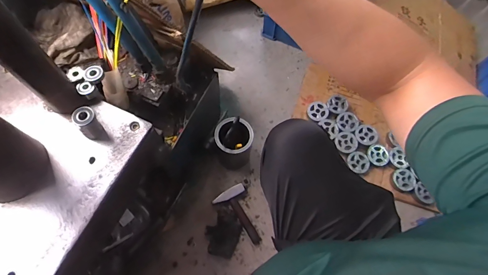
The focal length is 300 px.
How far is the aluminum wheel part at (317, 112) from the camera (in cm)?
110.4
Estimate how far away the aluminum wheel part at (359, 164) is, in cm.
103.9
